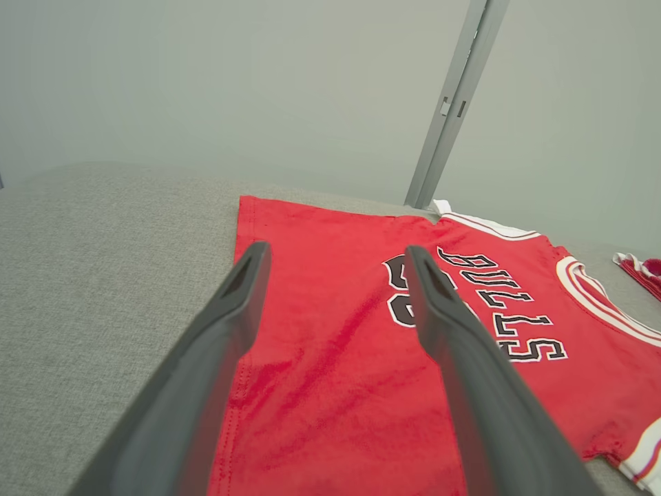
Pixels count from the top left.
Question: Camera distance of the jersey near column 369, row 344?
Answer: It's roughly 24.1 cm from the lens.

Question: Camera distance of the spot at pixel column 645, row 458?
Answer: It's roughly 20.0 cm from the lens.

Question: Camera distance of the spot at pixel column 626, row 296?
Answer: It's roughly 39.2 cm from the lens.

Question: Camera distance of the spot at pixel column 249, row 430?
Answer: It's roughly 17.3 cm from the lens.

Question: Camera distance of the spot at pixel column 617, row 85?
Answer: It's roughly 77.0 cm from the lens.

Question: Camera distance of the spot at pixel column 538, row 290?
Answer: It's roughly 34.2 cm from the lens.

